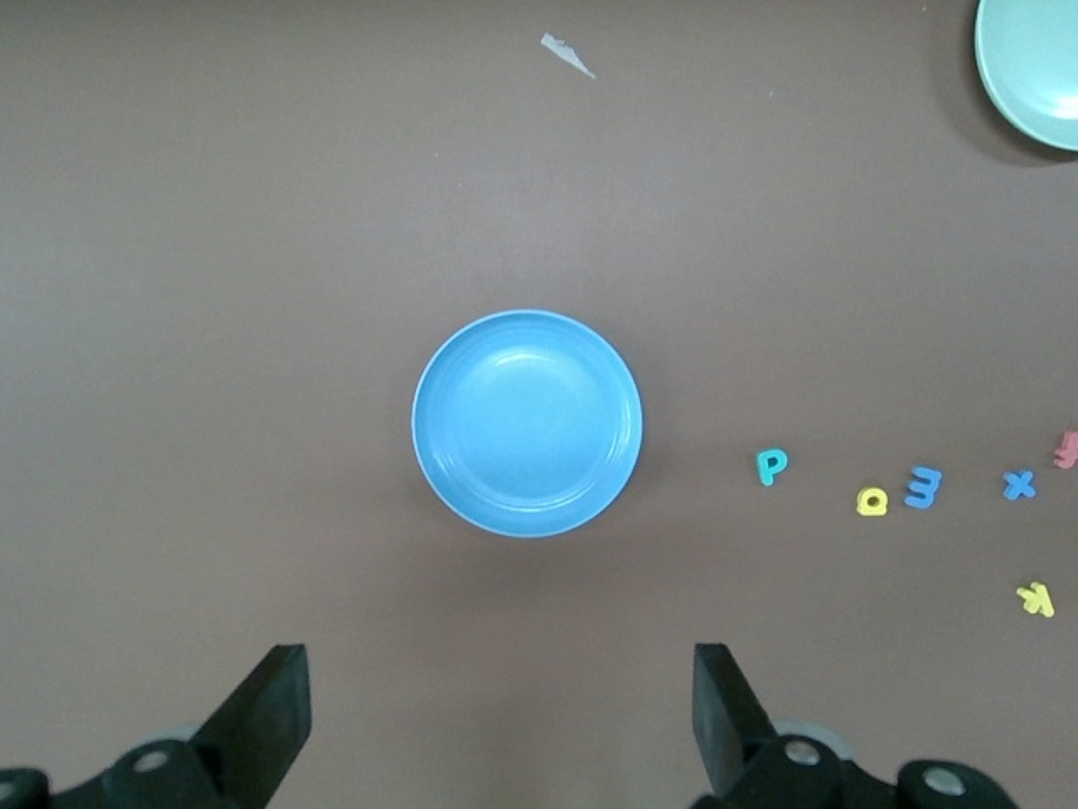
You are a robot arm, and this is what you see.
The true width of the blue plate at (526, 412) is 19.6 cm.
